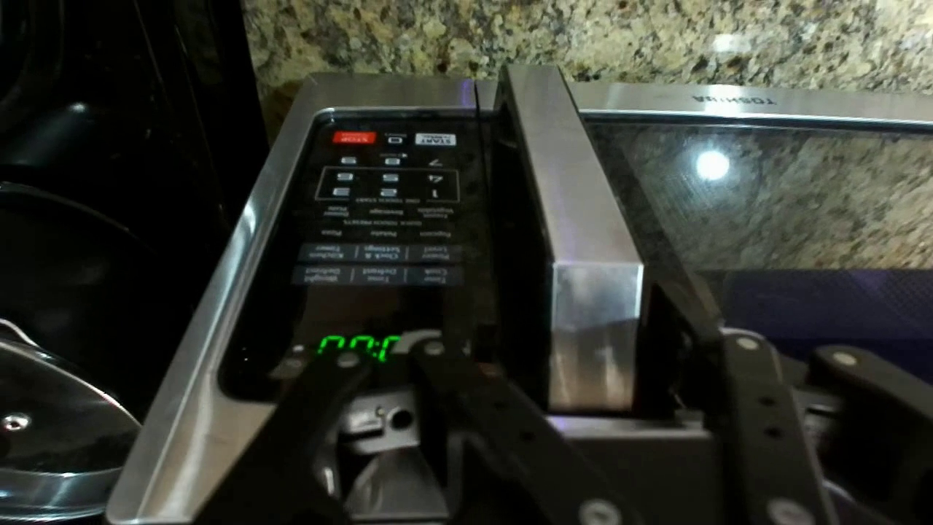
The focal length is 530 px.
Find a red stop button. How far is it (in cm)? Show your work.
Position in the image: (345, 137)
Edge pixels: (333, 137), (376, 137)
Apparent size = 376 − 333 = 43 px
Physical size ≈ 2.0 cm
Depth = focal length × physical size ÷ apparent size = 530 × 2.0 ÷ 43 = 24.7 cm
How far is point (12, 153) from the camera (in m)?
0.310
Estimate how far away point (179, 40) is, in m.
0.273
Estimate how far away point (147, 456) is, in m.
0.128
